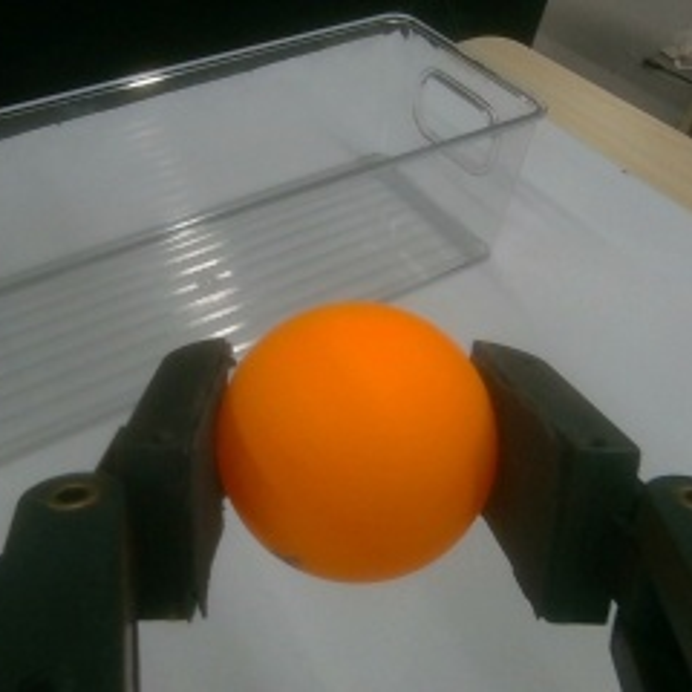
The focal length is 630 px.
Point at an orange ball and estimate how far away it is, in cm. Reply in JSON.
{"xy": [356, 413], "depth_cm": 7.4}
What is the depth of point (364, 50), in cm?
29.5
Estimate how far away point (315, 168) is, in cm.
33.4
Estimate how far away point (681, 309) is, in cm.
26.7
